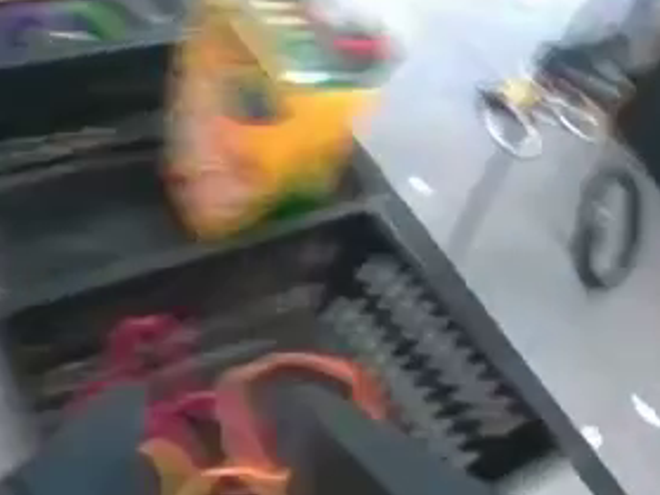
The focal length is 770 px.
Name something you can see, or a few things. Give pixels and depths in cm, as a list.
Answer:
- crayon box (263, 112): 27.8 cm

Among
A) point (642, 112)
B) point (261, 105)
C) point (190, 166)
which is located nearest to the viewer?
point (261, 105)

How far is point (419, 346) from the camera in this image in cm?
28.9

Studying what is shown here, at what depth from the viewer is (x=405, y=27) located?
8.339 feet

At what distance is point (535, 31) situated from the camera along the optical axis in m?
2.786

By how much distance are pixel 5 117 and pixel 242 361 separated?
0.137 metres

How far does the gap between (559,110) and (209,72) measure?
2.335 meters

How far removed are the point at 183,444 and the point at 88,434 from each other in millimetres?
188

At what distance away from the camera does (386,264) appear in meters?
0.296

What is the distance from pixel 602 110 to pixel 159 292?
2.490 metres

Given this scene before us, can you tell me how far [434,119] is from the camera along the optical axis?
2.254m

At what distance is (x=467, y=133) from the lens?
7.421ft

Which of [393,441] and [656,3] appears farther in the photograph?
[656,3]

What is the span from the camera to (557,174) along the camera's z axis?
2.275 m

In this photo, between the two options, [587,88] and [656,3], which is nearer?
[587,88]

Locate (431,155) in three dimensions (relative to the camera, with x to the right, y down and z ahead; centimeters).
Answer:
(25.2, -24.0, 214.1)

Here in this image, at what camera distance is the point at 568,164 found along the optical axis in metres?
2.328

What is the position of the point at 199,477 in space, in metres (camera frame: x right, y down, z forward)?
(-0.044, 0.078, 0.256)
